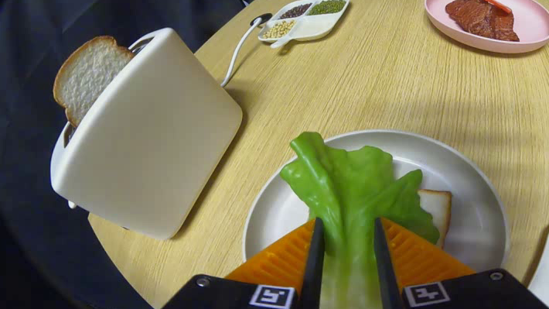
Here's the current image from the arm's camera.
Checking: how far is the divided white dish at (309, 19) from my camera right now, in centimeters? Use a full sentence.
The divided white dish at (309, 19) has a depth from the camera of 38.2 centimeters.
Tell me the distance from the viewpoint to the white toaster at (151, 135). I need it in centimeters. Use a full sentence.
The estimated depth of the white toaster at (151, 135) from the camera is 21.8 centimeters.
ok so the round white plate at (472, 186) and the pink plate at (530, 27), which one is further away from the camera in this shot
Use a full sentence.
Depth comparison of the round white plate at (472, 186) and the pink plate at (530, 27): the farther is the pink plate.
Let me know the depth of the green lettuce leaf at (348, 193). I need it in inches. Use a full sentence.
The range from the camera to the green lettuce leaf at (348, 193) is 5.9 inches.
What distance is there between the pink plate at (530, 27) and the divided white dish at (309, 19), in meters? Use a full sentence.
The pink plate at (530, 27) and the divided white dish at (309, 19) are 0.367 meters apart.
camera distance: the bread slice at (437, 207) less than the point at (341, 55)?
Yep.
